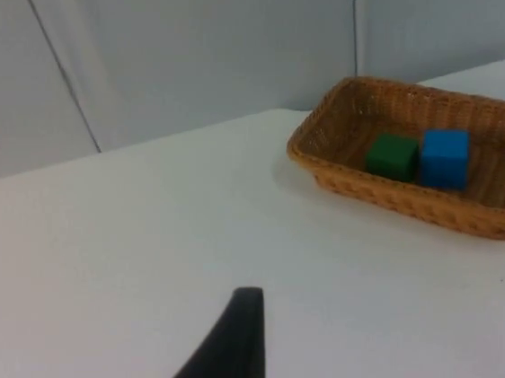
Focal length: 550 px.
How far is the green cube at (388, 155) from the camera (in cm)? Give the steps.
Real size ≈ 5.9 cm
Opposite edges: (366, 152), (417, 161)
Size in the image = √((417 - 366)² + (161 - 152)²) = 52 px
Distance from the camera = focal length × real size / size in the image = 550 × 5.9 / 52 = 62.4 cm
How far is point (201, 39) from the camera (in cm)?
72.1
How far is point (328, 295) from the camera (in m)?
0.57
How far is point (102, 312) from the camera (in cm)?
58.4
